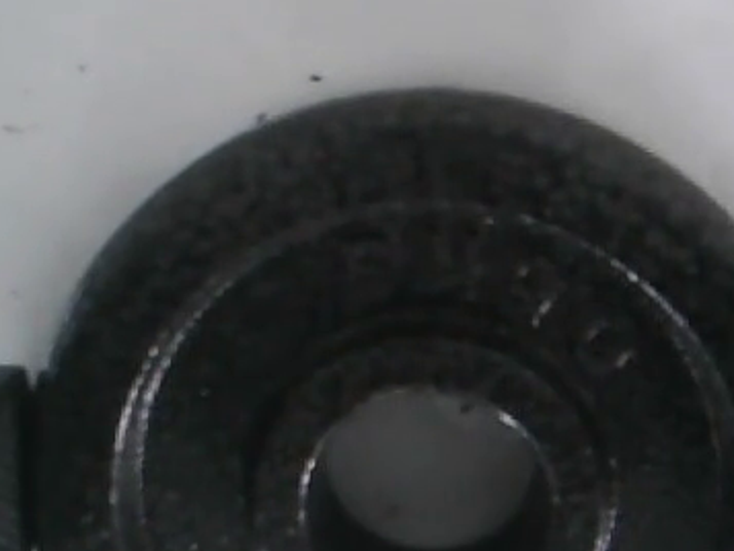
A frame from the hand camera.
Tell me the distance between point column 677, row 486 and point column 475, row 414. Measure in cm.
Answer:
roughly 2.4 centimeters
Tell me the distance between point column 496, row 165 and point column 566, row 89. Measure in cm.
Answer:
roughly 1.6 centimeters
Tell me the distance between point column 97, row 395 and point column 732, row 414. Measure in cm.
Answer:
roughly 6.6 centimeters
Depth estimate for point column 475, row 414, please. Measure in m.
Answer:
roughly 0.119 meters
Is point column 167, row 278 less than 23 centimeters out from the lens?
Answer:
yes
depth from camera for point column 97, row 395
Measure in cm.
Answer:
roughly 11.0 centimeters
